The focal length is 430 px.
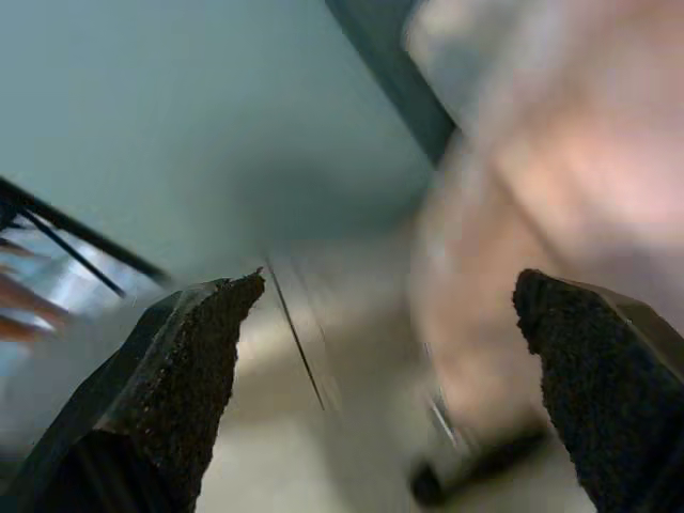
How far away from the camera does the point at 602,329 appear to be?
77 millimetres

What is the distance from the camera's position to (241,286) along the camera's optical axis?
104 mm

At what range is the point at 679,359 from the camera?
0.066 m

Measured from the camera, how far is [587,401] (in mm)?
80

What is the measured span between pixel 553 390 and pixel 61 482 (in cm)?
8.9

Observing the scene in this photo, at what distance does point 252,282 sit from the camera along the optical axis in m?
0.113

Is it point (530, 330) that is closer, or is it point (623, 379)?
point (623, 379)

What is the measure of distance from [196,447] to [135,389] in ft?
0.059

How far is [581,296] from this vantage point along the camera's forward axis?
0.274 ft

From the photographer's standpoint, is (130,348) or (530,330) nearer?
(130,348)

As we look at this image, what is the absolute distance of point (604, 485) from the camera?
7.4 cm

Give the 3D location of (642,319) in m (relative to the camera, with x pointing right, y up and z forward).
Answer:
(0.052, -0.012, 0.075)

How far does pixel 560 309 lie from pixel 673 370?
0.028 m

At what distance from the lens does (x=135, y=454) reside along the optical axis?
2.42 inches

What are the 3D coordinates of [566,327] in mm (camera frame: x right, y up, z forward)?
(46, -15, 88)

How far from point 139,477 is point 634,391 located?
7.7 centimetres

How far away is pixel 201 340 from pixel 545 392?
7.5 centimetres

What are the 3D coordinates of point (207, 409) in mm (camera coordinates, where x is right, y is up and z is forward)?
(-25, -29, 80)

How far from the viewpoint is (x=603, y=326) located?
77 millimetres
